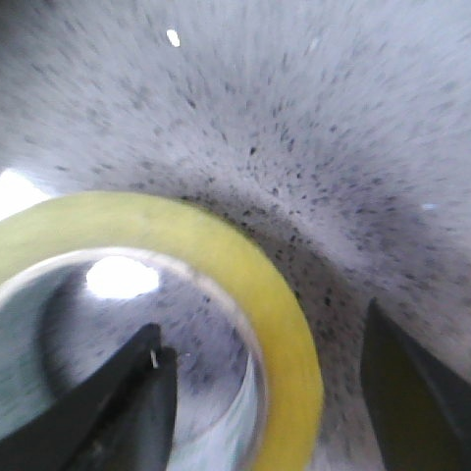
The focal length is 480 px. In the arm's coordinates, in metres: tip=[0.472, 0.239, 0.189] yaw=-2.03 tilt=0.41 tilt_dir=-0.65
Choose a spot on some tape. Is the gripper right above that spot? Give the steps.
Tape: at (93, 220)
Spot straight below the gripper: (265, 347)
Gap right in the picture ≈ -0.044 m
Gap up in the picture ≈ 0.034 m
Picture right, in the arm's axes = (cos(yaw), sin(yaw)) = (cos(-2.03), sin(-2.03)) = (-0.443, -0.896)
Picture up, in the arm's axes = (-sin(yaw), cos(yaw)) = (0.896, -0.443)
Move = gap right * picture right + gap up * picture up = -0.044 * (-0.443, -0.896) + 0.034 * (0.896, -0.443) = (0.050, 0.024) m
Target = tip + move = (0.472, 0.239) + (0.050, 0.024) = (0.522, 0.263) m
Length of the move = sqrt(0.050^2 + 0.024^2) = 0.055 m
Lined up (within 0.02 m)? 0.055 >= 0.02, so no
